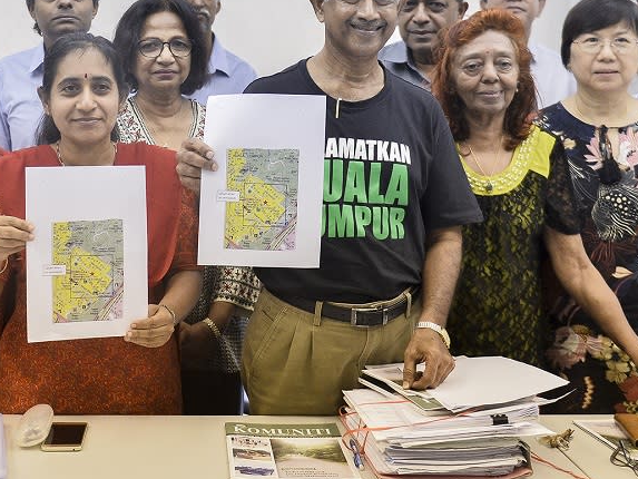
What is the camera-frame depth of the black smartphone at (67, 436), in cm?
198.6
